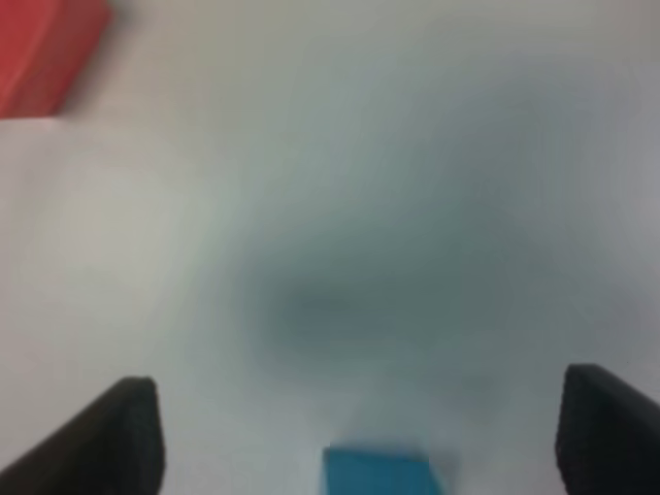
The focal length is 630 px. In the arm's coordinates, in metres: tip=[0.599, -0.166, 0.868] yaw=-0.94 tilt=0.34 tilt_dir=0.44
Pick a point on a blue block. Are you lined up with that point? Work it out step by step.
Blue block: pixel (354, 473)
Spot straight below the gripper: (310, 315)
Offset right in the picture ≈ 0.015 m
Offset up in the picture ≈ -0.056 m
Picture right, in the arm's axes = (cos(yaw), sin(yaw)) = (cos(-0.94), sin(-0.94)) = (0.590, -0.808)
Picture up, in the arm's axes = (-sin(yaw), cos(yaw)) = (0.808, 0.590)
Move = offset right · picture right + offset up · picture up = 0.015 · (0.590, -0.808) + (-0.056) · (0.808, 0.590) = (-0.036, -0.045) m
Target = tip + move = (0.599, -0.166) + (-0.036, -0.045) = (0.563, -0.211) m
Distance to move = √((-0.036)² + (-0.045)²) = 0.058 m
Lined up (within 0.02 m)? 0.058 ≥ 0.02, so no
